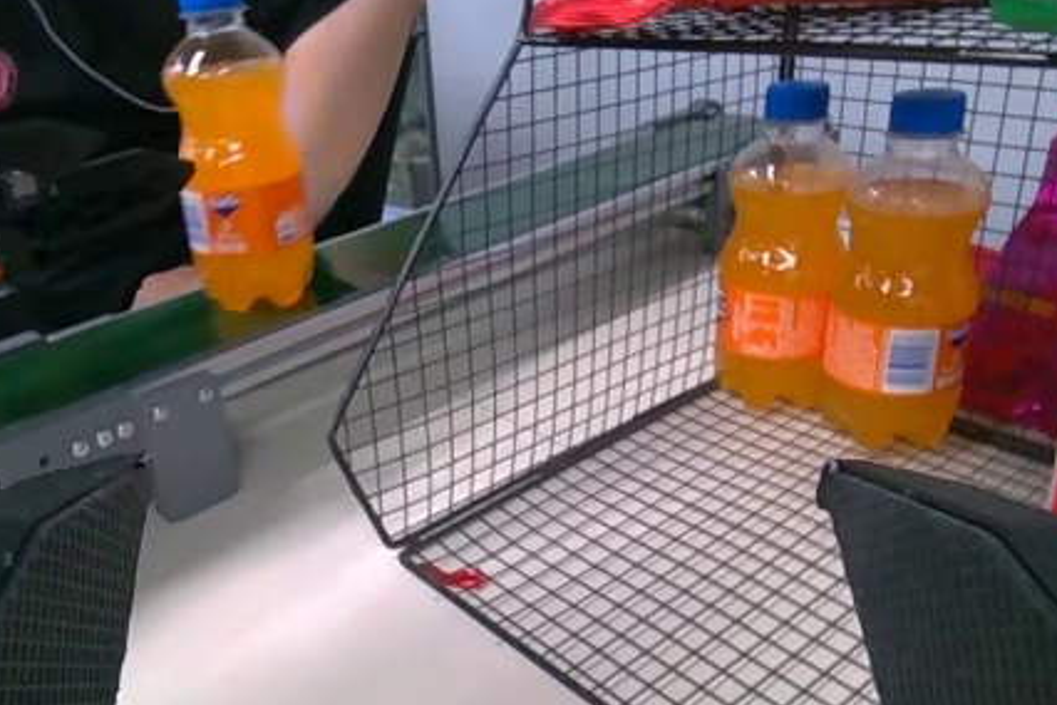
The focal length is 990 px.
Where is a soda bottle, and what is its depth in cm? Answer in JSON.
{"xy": [790, 179], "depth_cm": 45.4}
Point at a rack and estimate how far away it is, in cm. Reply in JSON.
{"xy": [534, 435], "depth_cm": 50.5}
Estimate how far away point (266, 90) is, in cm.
47.2
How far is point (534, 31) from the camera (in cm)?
35.8
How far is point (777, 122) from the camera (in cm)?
45.0
